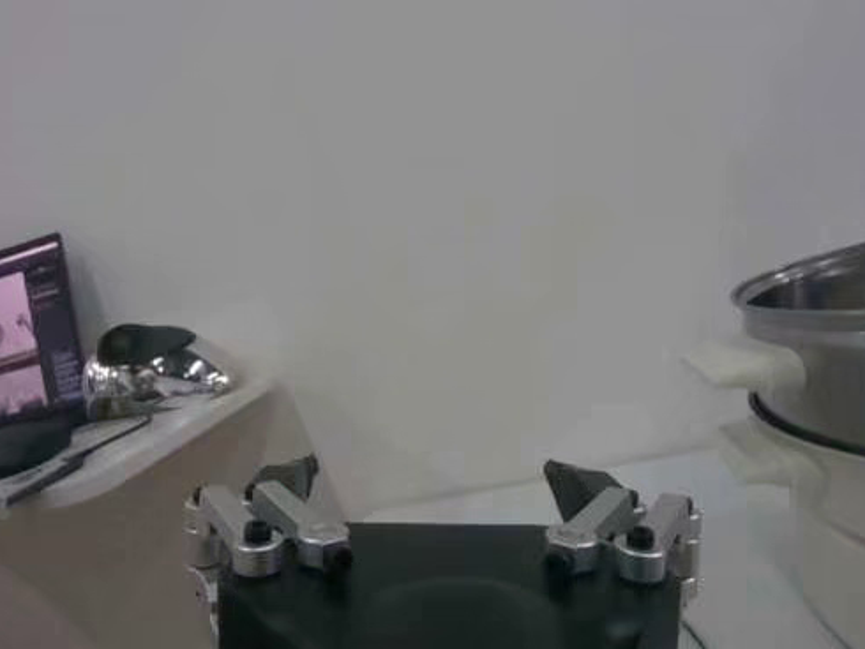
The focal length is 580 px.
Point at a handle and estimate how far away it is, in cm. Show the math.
Location: (744, 364)
Edges: (687, 364), (802, 364)
Apparent span = 802 - 687 = 115 px
Actual span ≈ 6.4 cm
Distance = focal length * actual span / apparent span = 580 * 6.4 / 115 = 32.3 cm
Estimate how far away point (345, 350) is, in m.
0.748
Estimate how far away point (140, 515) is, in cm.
83.2
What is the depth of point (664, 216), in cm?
65.4
